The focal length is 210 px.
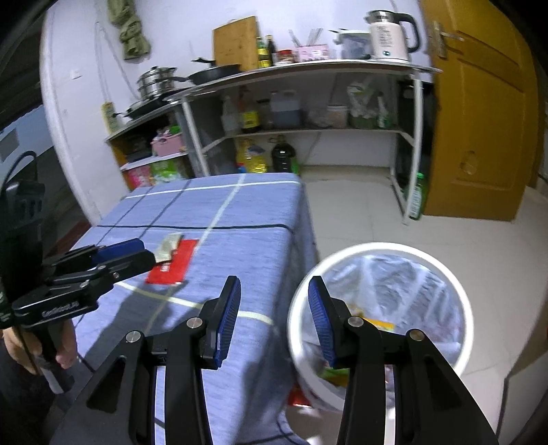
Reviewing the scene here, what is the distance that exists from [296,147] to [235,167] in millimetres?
429

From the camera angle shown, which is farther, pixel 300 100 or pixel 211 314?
pixel 300 100

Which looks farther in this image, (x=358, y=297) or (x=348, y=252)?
(x=358, y=297)

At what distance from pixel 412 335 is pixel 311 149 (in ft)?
4.263

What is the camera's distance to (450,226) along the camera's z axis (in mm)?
791

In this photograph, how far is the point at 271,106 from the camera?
98.9 centimetres

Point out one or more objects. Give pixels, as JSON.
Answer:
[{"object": "white bin", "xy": [466, 308]}]

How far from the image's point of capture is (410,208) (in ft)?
2.715

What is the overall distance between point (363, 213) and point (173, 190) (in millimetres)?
868

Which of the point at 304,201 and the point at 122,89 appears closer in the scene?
the point at 304,201

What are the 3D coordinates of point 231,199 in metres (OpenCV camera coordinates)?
(-0.088, -0.064, 0.432)

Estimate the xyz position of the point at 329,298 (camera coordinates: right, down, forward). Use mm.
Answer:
(27, 33, 95)

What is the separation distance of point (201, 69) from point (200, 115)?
1.593 feet

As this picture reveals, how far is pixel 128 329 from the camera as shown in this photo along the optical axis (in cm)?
21.3

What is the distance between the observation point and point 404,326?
0.969 ft

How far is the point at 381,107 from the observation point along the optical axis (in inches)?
31.59

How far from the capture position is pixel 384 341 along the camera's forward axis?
0.067m

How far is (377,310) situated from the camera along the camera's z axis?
32.9cm
